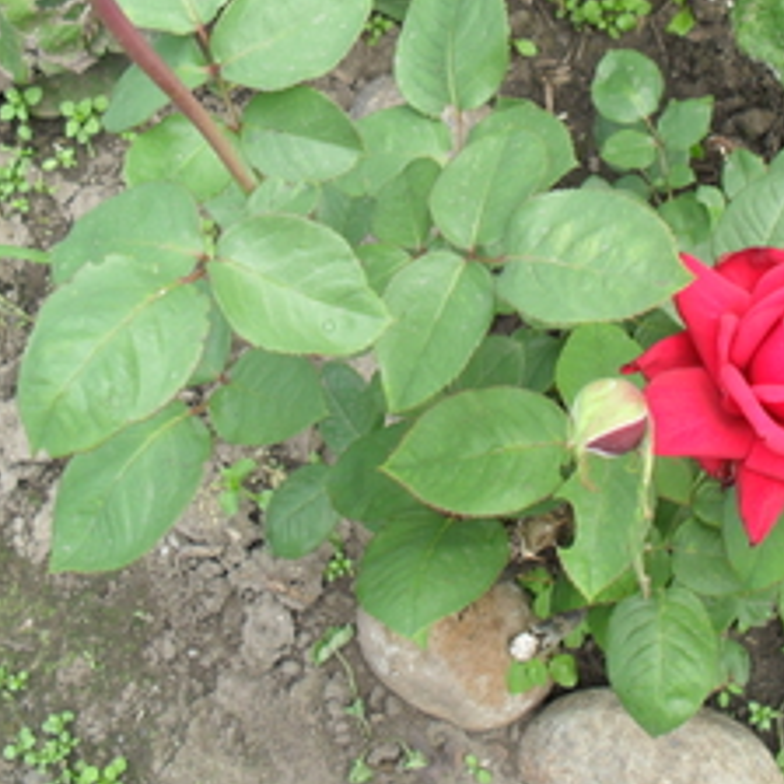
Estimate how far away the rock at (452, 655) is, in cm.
78.7
